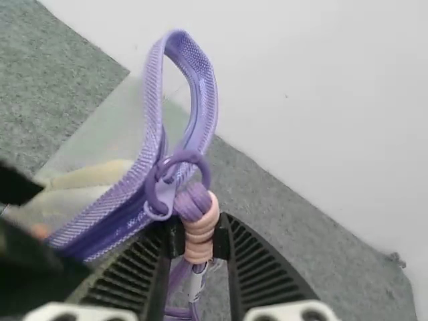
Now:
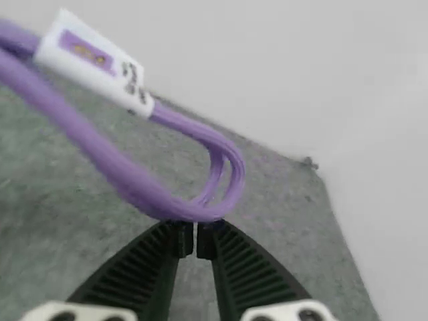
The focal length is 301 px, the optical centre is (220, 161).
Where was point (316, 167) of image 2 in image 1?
[403, 265]
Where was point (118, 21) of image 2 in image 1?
[249, 113]
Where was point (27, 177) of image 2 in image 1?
hidden
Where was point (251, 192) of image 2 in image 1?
[332, 270]
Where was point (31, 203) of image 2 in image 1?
hidden
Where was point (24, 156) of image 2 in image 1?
hidden
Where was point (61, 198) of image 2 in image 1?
hidden
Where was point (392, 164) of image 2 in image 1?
out of view
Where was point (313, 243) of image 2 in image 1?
out of view
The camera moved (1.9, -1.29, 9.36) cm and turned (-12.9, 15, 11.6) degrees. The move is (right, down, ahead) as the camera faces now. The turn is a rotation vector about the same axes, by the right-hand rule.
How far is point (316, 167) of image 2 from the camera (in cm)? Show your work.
In image 1: (403, 265)
Lens distortion: small
Without the rotation = (403, 265) rotated by (12.9, -15, -11.6) degrees = (312, 161)
Shift in y = 161 - 167 = -6 px, too small to triangulate
Depth by eye ~ 64.2 cm
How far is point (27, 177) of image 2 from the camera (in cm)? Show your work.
In image 1: hidden, so can't triangulate
Depth by eye ~ 26.2 cm
